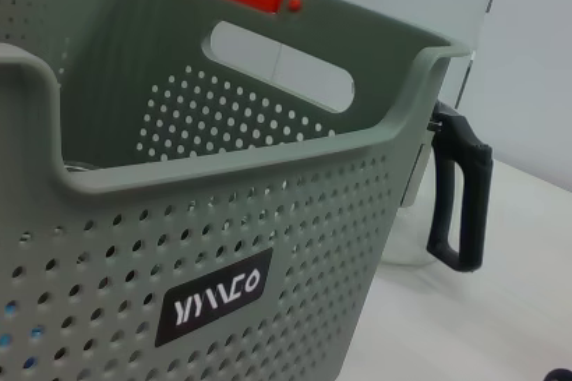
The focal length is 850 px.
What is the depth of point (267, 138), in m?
0.508
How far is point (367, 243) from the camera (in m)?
0.405
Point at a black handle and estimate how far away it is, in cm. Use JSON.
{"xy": [455, 144], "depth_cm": 59.9}
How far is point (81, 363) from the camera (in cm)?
25.6
